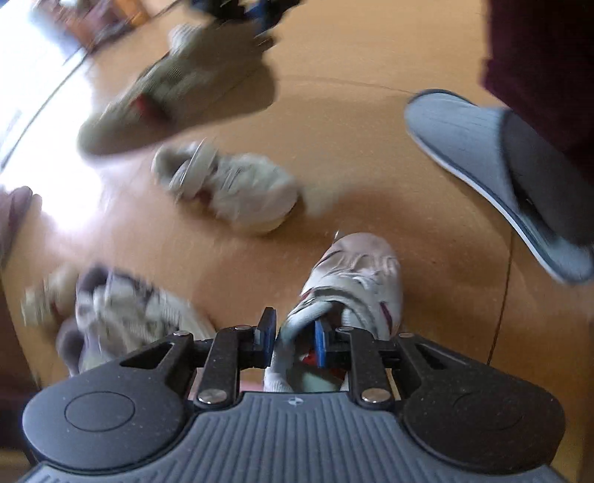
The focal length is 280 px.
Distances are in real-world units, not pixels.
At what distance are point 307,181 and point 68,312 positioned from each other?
0.37 meters

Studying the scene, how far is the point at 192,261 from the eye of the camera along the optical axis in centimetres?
27.2

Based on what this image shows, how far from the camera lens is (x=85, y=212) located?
0.37 m

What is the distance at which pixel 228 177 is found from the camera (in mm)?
228

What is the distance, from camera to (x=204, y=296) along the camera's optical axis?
0.25 m

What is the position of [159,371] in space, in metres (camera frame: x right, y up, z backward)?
(-0.038, -0.035, -0.066)

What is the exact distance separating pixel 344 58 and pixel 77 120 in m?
0.81

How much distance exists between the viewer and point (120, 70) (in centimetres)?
66.5

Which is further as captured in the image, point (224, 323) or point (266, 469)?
point (224, 323)

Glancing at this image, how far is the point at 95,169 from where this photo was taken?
414 millimetres

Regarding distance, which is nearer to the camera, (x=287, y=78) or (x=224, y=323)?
(x=224, y=323)

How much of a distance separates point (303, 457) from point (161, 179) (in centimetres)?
26.5

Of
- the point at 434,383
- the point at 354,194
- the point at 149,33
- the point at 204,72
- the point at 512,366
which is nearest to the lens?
the point at 434,383

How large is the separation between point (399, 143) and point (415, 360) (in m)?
0.25

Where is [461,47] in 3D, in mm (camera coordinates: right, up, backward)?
(282, 339, -316)

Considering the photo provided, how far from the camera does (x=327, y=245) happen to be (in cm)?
24.2

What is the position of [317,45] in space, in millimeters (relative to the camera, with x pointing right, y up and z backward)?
(39, 344, -382)

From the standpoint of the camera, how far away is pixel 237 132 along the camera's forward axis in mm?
331

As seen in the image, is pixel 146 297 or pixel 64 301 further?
pixel 64 301

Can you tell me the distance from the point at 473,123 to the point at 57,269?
1.991 ft

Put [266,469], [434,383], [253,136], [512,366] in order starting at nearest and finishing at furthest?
[266,469]
[434,383]
[512,366]
[253,136]

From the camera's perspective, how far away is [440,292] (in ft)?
0.67

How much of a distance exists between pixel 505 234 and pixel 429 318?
11.1 cm
